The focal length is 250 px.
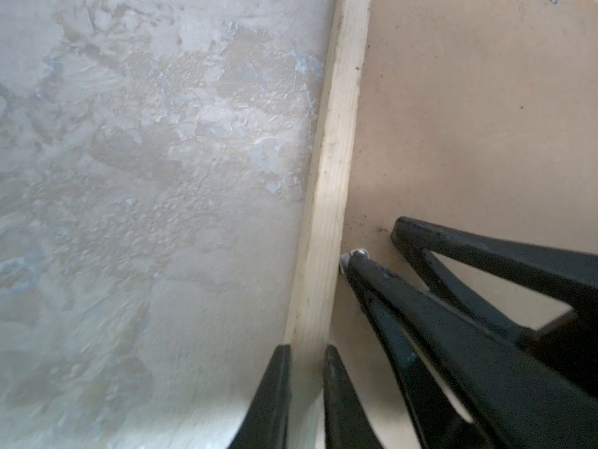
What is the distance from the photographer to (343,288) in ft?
0.393

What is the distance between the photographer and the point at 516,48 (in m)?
0.153

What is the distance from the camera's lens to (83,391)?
102mm

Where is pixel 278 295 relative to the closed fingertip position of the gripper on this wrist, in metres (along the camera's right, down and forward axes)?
(-0.012, -0.018, 0.021)

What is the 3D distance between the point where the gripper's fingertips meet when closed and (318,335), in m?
0.010

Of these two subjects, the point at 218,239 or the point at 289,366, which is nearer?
the point at 289,366

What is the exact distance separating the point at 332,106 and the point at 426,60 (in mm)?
78

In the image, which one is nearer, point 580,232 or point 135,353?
point 135,353

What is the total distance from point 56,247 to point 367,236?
0.435 ft

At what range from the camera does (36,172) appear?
10.5cm

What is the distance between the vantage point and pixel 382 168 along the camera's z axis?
0.423ft

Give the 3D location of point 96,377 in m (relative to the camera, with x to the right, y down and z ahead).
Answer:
(-0.079, 0.056, 0.103)

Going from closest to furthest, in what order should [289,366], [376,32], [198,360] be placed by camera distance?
[289,366], [198,360], [376,32]

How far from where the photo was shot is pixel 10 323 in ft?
0.328

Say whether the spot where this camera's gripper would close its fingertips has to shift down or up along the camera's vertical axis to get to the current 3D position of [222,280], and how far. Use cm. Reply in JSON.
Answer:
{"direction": "up", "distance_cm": 2.5}

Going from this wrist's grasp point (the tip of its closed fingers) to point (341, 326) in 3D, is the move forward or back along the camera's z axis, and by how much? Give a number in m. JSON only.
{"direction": "forward", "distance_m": 0.023}

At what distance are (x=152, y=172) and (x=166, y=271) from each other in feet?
0.135

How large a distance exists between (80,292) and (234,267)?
6.0 centimetres

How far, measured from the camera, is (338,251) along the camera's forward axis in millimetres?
104

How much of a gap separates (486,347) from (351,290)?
64 millimetres

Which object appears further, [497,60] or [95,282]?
[497,60]

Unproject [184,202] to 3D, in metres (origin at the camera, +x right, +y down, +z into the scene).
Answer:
(-0.051, -0.009, 0.113)

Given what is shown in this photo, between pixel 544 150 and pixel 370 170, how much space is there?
119 millimetres

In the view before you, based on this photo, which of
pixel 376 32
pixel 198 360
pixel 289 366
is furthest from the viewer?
pixel 376 32

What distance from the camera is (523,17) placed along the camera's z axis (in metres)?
0.156

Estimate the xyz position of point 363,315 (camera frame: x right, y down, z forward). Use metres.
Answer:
(0.031, 0.041, 0.121)

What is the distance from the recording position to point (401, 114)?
0.134m
